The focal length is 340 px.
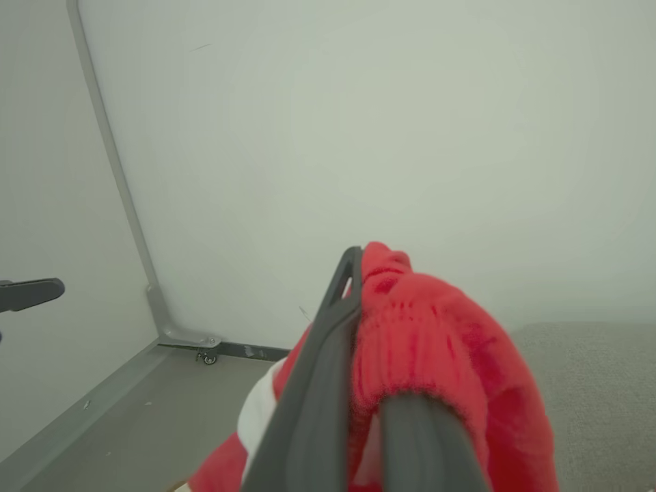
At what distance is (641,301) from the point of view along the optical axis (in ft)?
2.139

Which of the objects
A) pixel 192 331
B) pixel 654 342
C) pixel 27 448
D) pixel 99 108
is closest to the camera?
pixel 654 342

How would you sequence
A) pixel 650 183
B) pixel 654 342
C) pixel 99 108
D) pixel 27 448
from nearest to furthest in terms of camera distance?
pixel 654 342, pixel 650 183, pixel 27 448, pixel 99 108

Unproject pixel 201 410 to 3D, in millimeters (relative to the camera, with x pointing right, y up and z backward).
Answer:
(-354, -461, -933)

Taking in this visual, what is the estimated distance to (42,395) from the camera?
2.752 ft

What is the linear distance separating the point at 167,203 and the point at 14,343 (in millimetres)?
503

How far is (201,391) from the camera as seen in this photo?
3.321 ft

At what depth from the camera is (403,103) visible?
0.698m

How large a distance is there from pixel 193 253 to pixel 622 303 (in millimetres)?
1125

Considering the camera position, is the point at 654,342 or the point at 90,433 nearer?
the point at 654,342

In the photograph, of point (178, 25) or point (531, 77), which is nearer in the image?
point (531, 77)

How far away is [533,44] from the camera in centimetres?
58.1

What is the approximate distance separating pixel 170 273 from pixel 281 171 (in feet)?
1.834

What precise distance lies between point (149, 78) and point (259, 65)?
0.323 meters

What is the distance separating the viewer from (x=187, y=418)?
910 millimetres

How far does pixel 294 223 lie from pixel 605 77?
698 mm

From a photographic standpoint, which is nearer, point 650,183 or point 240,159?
point 650,183

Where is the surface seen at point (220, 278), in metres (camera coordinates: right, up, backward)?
(-0.333, -0.101, -1.066)

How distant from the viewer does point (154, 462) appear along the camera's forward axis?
787mm

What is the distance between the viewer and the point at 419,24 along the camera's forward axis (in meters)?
0.638

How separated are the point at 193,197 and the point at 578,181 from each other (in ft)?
3.088

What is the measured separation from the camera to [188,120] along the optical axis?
91.1cm

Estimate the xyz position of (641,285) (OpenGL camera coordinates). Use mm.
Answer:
(649, -81, -643)
